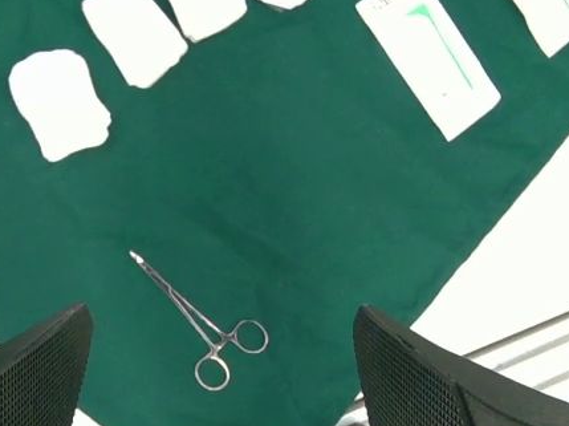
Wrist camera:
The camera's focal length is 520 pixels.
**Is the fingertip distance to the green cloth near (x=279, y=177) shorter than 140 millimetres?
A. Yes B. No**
B.

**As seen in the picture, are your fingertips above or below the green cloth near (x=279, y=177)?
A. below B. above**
A.

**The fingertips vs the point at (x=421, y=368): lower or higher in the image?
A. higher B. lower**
A.

